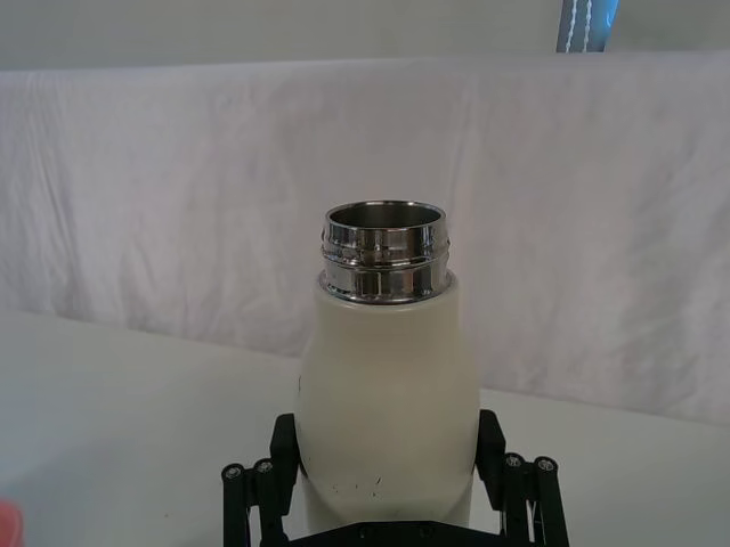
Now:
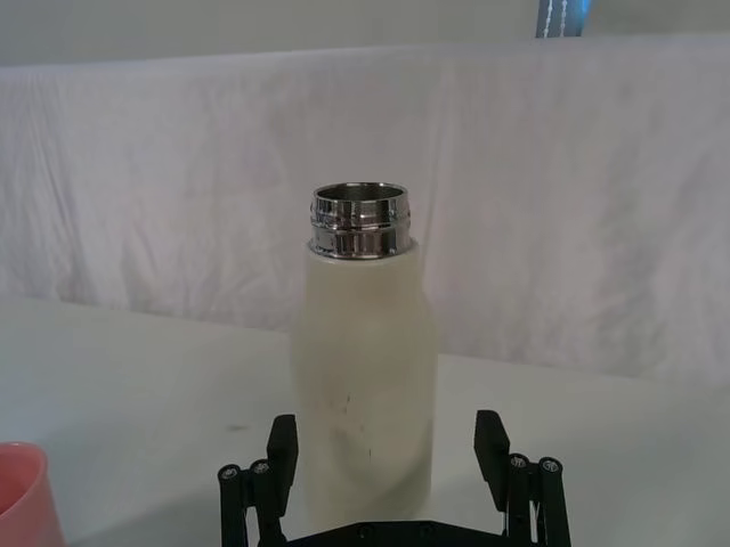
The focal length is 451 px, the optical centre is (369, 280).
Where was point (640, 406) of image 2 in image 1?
[675, 450]
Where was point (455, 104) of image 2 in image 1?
[477, 120]
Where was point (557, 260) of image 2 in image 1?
[581, 287]
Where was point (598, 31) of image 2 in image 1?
[622, 46]
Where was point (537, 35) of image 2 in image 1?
[559, 49]
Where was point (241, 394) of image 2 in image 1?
[242, 427]
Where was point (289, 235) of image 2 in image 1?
[295, 253]
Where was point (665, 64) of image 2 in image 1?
[705, 83]
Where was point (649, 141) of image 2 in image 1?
[684, 164]
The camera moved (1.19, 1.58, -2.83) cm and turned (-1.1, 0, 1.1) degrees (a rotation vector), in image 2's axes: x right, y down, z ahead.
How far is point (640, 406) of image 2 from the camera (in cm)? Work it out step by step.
Same point in image 1: (675, 450)
Lens distortion: small
Corrected for the turn = (675, 450) rotated by (1.1, 0, -1.1) degrees = (676, 434)
Disparity in x = 676 - 640 = 36 px
Pixels from centre = 676 - 369 = 307 px
Depth = (focal length * move right - pixels from centre * move ahead) / disparity = (451 * 1.19 - 307 * (-2.83)) / 36 = (536.69 - (-868.81)) / 36 = 1405.5 / 36 = 39.0 cm
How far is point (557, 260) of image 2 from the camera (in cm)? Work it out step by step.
Same point in image 1: (581, 287)
Lens distortion: small
Corrected for the turn = (581, 287) rotated by (1.1, 0, -1.1) degrees = (581, 274)
Disparity in x = 581 - 557 = 24 px
Pixels from centre = 581 - 369 = 212 px
Depth = (focal length * move right - pixels from centre * move ahead) / disparity = (451 * 1.19 - 212 * (-2.83)) / 24 = (536.69 - (-599.96)) / 24 = 1136.65 / 24 = 47.4 cm
